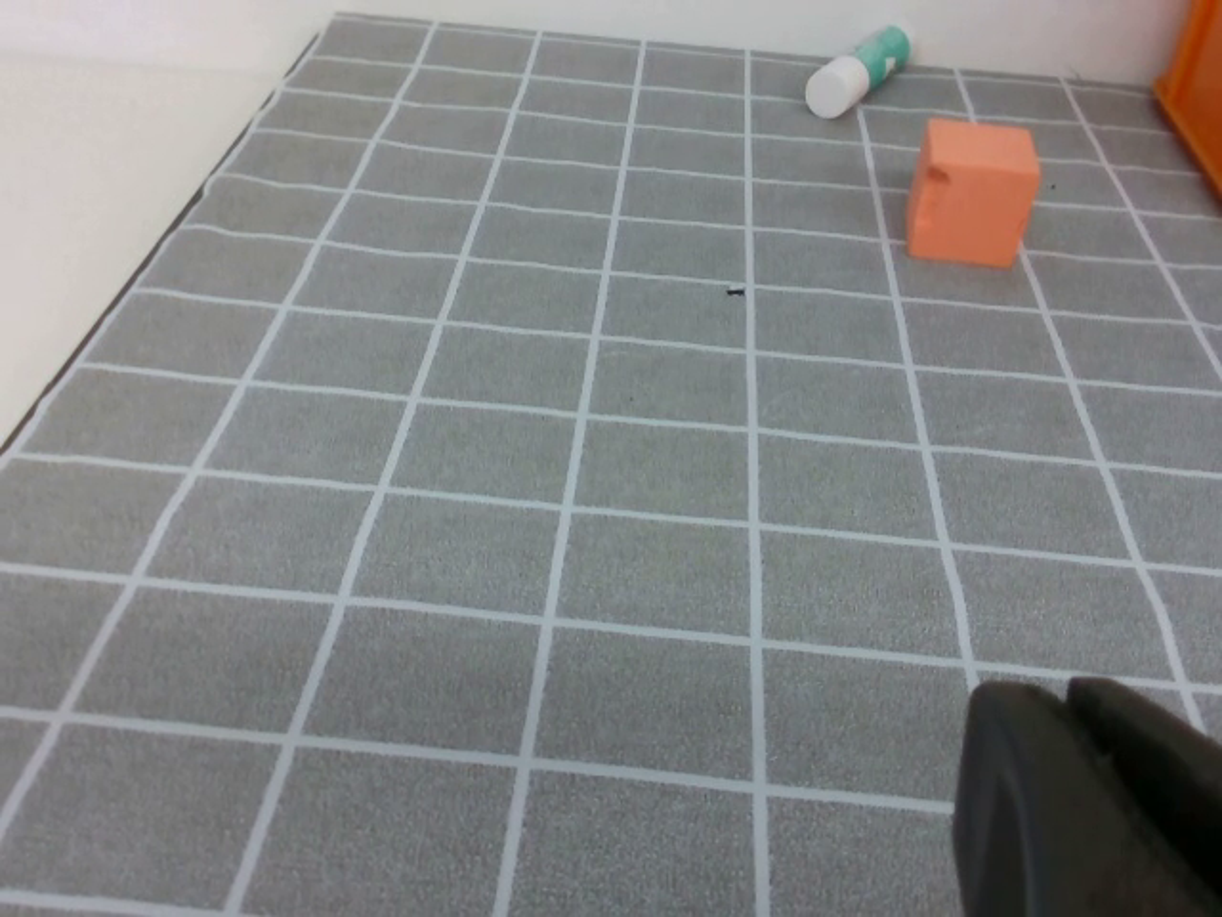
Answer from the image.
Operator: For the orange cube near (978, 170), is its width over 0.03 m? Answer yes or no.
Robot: yes
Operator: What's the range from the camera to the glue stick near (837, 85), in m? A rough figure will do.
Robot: 0.50 m
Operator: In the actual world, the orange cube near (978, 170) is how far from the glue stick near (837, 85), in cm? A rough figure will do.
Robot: 13 cm
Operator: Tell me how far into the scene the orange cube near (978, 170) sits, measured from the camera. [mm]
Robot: 394 mm
